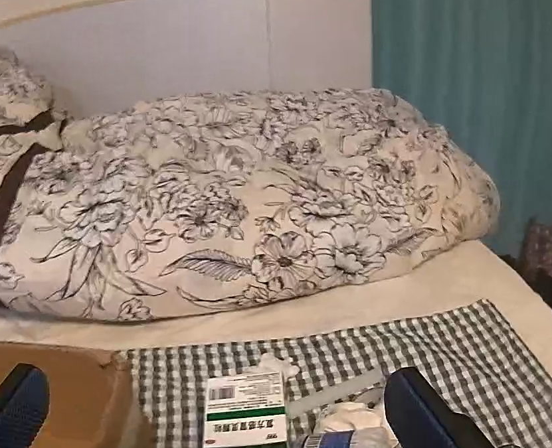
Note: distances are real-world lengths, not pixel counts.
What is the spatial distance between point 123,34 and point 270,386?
115.5 centimetres

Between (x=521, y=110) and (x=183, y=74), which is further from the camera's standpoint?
(x=521, y=110)

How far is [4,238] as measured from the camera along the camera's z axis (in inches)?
20.63

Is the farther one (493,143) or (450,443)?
(493,143)

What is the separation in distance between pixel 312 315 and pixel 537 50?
1.528m

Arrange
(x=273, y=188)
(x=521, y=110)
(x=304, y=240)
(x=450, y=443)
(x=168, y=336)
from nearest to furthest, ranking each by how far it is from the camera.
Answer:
(x=450, y=443), (x=168, y=336), (x=304, y=240), (x=273, y=188), (x=521, y=110)

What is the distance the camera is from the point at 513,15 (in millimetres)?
1263

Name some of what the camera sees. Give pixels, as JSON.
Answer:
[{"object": "cardboard box", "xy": [99, 415]}]

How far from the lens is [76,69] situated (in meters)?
1.131

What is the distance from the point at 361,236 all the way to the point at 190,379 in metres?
0.355

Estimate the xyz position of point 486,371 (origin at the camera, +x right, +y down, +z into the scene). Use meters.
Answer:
(0.295, 0.191, 0.481)

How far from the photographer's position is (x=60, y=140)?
82.0cm

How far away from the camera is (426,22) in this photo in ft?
4.117

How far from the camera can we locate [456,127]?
1.436m

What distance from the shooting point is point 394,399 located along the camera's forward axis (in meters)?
0.106

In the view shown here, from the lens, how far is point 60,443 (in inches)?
14.85

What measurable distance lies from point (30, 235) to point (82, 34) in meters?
0.867

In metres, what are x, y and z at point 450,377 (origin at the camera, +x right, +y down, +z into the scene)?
(0.236, 0.194, 0.477)
